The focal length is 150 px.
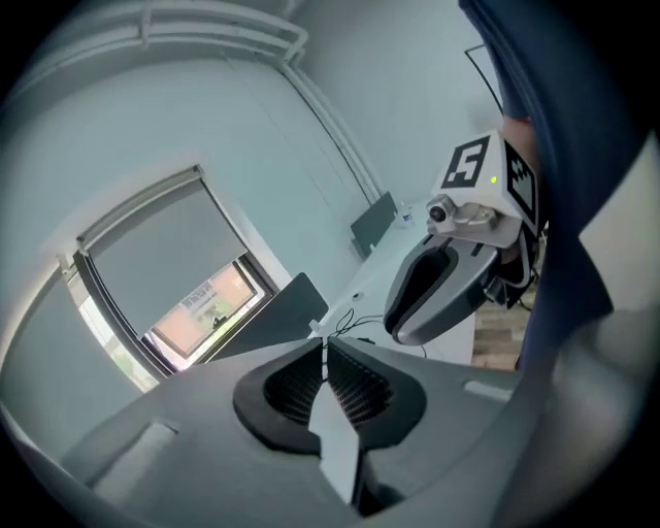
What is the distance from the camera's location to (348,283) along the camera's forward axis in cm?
96.6

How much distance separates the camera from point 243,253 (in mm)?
757

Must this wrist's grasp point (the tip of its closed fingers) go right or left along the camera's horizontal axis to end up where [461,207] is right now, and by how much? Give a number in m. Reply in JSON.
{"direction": "right", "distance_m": 0.110}

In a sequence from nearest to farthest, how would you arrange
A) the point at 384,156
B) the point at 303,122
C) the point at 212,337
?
the point at 212,337
the point at 303,122
the point at 384,156

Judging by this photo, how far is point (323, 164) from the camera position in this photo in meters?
1.022

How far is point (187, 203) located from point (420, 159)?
5.544 feet

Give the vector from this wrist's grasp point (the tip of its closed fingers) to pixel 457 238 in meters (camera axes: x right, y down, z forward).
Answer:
(0.108, -0.075, 0.005)

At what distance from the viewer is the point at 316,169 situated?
96.4 centimetres

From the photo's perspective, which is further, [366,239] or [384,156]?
[384,156]

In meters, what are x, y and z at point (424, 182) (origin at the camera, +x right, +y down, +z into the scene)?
(0.871, -0.731, 1.185)

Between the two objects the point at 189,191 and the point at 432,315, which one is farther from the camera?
the point at 189,191

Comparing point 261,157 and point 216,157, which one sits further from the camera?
point 261,157

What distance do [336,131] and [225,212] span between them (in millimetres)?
1134

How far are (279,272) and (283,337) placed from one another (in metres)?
0.310

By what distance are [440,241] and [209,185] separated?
955 millimetres

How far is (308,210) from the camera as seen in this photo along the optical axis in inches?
34.04

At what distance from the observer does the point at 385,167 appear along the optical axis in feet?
4.192

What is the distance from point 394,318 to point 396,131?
1593mm

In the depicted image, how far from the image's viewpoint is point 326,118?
1.064m

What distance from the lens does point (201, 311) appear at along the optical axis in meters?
0.811

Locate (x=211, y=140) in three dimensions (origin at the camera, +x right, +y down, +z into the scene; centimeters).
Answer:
(-57.0, -60.0, 53.8)

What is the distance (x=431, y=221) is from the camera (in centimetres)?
14.9

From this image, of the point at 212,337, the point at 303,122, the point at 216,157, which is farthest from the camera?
the point at 303,122

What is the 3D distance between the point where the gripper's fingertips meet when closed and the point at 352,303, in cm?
63.3

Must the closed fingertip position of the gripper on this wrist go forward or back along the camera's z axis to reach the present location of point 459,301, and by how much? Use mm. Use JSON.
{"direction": "back", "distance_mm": 28}

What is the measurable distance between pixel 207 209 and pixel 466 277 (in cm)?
94.4

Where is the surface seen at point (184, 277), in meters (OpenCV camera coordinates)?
(-0.646, 0.069, 0.550)
